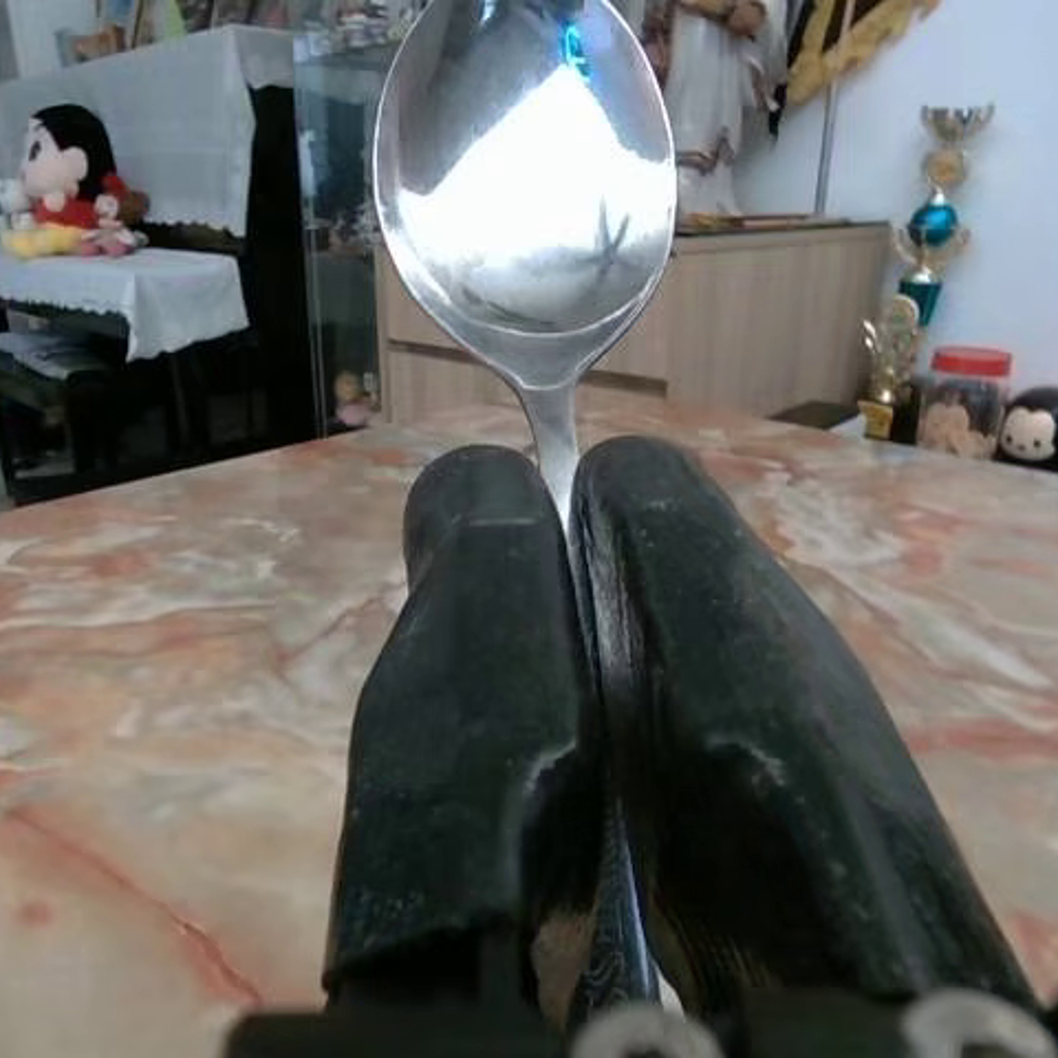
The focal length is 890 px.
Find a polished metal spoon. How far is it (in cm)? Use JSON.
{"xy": [525, 155], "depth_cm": 11.2}
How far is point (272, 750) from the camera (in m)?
0.38
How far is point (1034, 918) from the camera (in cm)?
29.5
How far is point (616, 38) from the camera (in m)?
0.11
